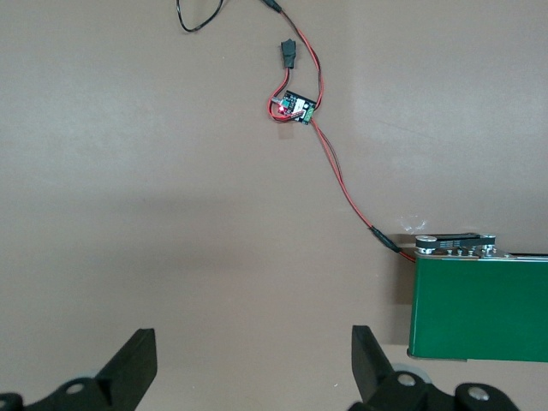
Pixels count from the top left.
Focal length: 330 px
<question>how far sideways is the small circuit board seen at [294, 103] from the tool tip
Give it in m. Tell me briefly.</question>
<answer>0.035 m to the right or so.</answer>
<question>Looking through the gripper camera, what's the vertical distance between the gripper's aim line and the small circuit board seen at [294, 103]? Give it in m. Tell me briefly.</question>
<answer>Should be 0.189 m up.</answer>
